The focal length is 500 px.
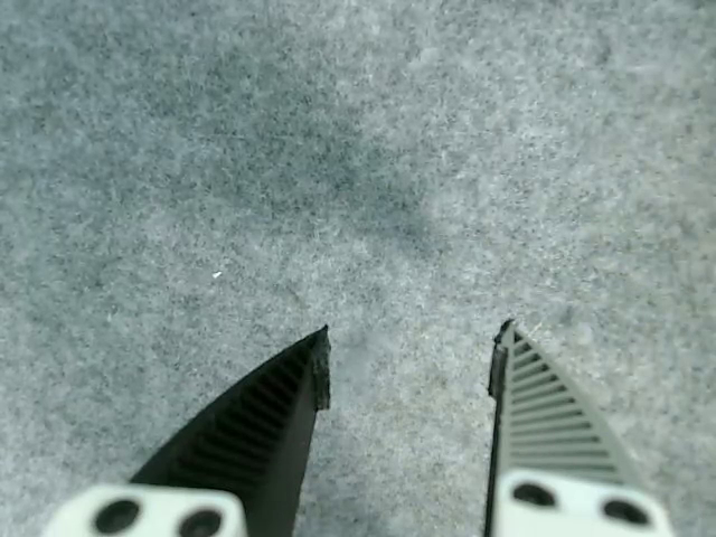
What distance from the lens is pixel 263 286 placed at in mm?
160

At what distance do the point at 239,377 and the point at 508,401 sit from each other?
0.312 ft

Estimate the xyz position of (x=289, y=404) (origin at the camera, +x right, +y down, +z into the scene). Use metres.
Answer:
(-0.014, 0.029, 0.107)

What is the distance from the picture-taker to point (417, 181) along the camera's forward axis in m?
0.151

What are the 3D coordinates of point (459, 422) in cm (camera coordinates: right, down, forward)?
(3.3, 5.0, 16.3)

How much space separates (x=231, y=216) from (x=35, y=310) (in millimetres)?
74

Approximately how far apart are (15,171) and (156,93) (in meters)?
0.053

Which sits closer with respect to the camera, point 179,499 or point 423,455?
point 179,499

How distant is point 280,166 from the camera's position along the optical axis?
0.154 meters

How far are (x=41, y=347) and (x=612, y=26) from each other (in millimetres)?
203

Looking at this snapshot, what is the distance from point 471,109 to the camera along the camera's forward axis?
0.148 meters

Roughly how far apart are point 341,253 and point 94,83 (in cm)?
9.1

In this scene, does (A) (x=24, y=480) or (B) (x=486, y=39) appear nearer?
(B) (x=486, y=39)

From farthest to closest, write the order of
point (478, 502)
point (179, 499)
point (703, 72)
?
1. point (478, 502)
2. point (703, 72)
3. point (179, 499)

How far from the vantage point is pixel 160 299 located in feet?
0.538

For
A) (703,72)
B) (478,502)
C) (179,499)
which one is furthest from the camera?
(478,502)

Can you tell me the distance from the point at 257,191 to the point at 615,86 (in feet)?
0.359

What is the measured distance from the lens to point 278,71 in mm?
150

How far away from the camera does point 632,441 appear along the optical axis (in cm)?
15.9

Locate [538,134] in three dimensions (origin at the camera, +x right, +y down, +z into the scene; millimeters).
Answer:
(53, -39, 148)

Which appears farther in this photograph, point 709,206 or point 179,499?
point 709,206

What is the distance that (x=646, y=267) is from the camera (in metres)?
0.153

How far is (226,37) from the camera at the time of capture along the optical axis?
0.492ft
